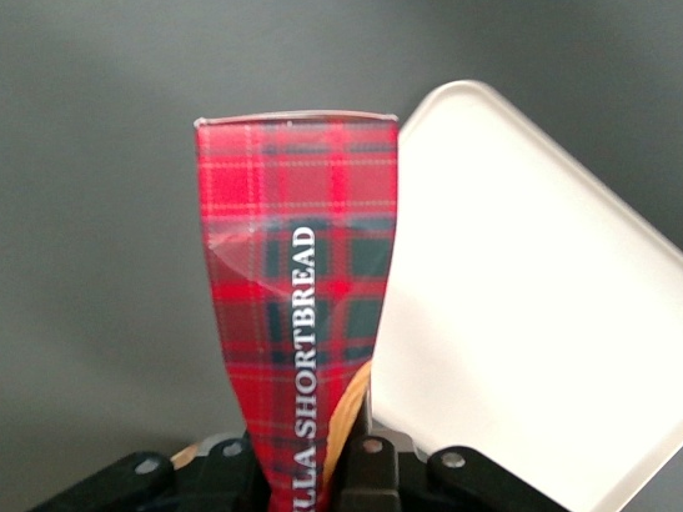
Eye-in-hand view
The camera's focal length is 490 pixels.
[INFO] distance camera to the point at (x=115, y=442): 43.0 centimetres
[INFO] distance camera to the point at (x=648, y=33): 37.1 centimetres
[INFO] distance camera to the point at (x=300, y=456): 11.5 centimetres
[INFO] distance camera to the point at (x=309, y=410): 11.2 centimetres
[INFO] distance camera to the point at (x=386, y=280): 11.1 centimetres
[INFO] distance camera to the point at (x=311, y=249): 10.6 centimetres
